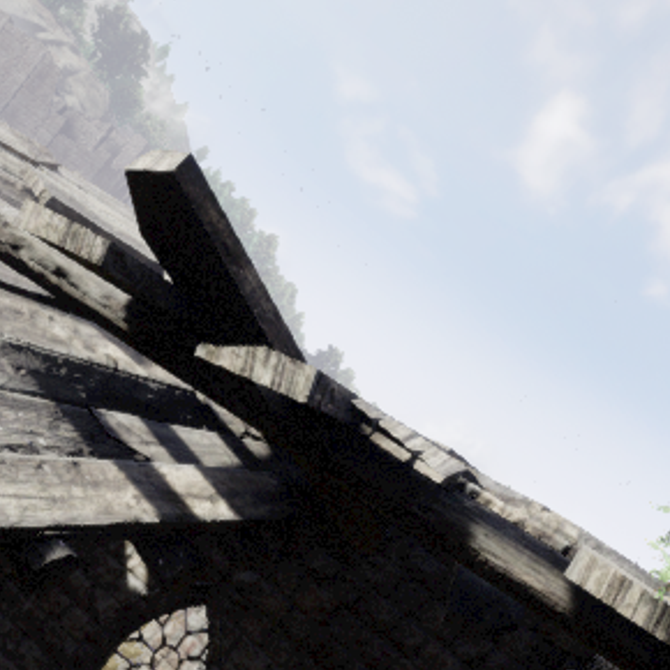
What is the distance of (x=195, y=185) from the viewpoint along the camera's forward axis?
3.54 metres

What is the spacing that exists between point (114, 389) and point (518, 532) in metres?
3.79

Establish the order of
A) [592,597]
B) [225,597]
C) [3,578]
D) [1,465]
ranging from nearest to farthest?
[592,597] < [1,465] < [225,597] < [3,578]

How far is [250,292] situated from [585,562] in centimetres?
211

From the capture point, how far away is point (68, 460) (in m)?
4.65

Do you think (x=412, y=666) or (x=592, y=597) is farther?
(x=412, y=666)

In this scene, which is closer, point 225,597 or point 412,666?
point 412,666

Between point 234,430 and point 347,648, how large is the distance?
11.9ft

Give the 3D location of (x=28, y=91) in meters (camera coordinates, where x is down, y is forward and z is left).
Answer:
(-21.25, 74.16, 27.99)

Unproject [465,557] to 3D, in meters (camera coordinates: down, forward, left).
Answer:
(1.12, 3.53, -0.65)

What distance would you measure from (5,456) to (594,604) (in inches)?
131

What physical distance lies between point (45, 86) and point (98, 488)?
77500 millimetres

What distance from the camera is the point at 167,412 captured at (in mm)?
6555

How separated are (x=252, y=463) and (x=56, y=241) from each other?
3.84 meters

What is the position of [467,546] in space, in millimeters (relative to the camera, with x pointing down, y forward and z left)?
(1052, 3490, -656)

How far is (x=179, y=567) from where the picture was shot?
492 cm

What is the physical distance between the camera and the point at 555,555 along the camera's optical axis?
134 inches

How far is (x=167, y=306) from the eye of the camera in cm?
404

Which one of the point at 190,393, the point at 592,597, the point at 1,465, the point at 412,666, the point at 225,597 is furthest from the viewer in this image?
the point at 225,597

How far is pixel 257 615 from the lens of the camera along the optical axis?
9.44 m

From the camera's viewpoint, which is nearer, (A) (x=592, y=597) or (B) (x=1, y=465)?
(A) (x=592, y=597)

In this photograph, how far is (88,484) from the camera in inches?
181

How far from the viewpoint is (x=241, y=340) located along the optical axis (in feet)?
13.6
